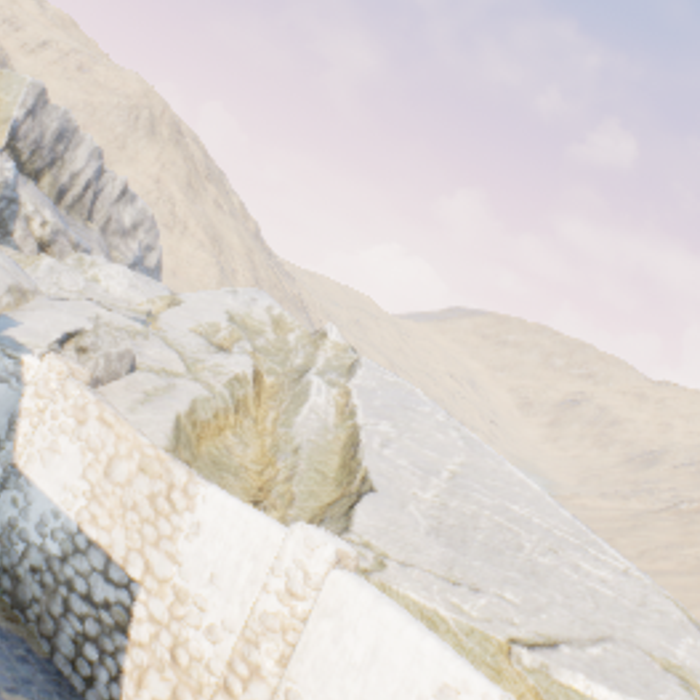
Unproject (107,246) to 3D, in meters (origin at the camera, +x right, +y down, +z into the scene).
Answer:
(-11.61, -5.14, 40.34)

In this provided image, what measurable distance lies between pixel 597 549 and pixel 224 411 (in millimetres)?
7885

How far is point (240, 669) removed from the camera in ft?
33.9

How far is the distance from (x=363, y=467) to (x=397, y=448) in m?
1.07

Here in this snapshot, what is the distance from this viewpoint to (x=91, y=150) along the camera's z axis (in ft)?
130

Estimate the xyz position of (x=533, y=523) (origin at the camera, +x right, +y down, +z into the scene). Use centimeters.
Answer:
(307, 274, 1522)

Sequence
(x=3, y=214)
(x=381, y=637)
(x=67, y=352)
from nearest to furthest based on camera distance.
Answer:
(x=381, y=637) < (x=67, y=352) < (x=3, y=214)

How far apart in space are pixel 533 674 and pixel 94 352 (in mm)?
9919

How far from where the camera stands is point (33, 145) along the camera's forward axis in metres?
35.5

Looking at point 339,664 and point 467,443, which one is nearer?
point 339,664

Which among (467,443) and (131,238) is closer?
(467,443)

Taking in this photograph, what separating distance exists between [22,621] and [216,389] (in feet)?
22.6

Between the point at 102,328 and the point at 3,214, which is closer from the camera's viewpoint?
the point at 102,328

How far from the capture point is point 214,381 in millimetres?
19431

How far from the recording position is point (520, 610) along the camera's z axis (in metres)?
12.7

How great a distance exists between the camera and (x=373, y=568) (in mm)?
12886

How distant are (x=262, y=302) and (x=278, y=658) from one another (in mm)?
18154

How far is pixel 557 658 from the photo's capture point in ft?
38.7

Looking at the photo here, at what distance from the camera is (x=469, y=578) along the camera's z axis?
13260mm

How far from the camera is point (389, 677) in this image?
30.9 feet

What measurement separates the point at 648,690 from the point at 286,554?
4812mm

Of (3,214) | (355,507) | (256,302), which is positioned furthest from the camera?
(3,214)

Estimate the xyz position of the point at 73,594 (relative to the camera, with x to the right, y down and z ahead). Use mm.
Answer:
(-3811, 3211, 12519)
